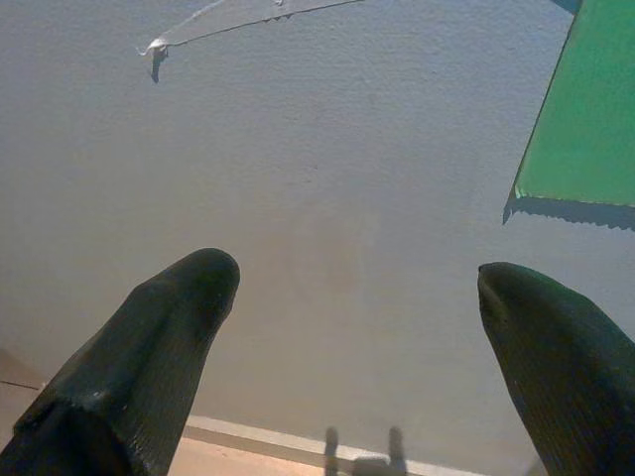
Q1. Which would the camera see as farther away: the spot at pixel (176,385) or the spot at pixel (550,138)?
A1. spot at pixel (550,138)

Q2. Let me know the depth of the spot at pixel (529,310). Give it in mm. Number only.
A2. 80

Q3. From where this photo was taken, how far away is the spot at pixel (119,332) (mm)? Number only.
A3. 64

Q4. Could you estimate how far the spot at pixel (63,112) is from the camera (mm)? Number only.
A4. 249

